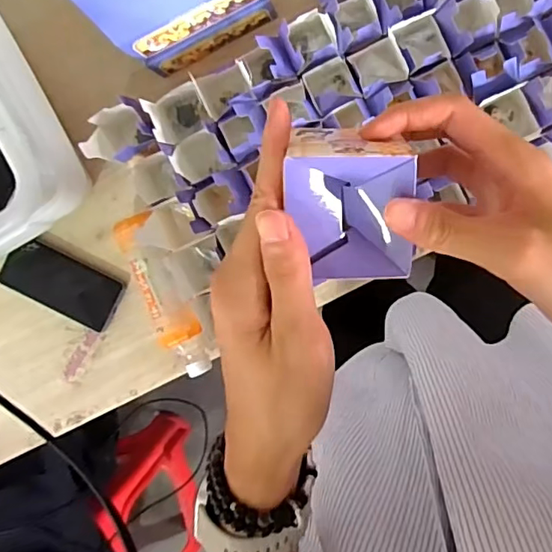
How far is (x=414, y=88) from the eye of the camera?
0.609 metres

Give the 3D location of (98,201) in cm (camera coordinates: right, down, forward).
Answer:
(-23.8, -11.4, 78.1)

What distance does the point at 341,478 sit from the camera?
391 millimetres

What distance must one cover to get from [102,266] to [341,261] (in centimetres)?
62.8

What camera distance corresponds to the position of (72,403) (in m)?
0.826

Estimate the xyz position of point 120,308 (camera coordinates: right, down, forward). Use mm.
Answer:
(-203, 33, 794)

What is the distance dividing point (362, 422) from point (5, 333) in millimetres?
583

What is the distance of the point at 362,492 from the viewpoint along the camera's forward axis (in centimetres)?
37.6

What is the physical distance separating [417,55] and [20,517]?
1.021 metres

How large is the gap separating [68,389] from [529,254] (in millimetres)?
737

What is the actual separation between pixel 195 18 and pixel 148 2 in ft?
0.214

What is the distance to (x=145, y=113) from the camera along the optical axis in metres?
0.653

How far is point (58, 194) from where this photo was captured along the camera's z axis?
61.2cm

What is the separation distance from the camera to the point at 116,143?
0.712 metres

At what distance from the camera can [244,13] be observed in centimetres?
63.9

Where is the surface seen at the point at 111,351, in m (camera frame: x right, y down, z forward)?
(-0.215, 0.091, 0.804)

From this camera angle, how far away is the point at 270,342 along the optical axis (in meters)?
0.243
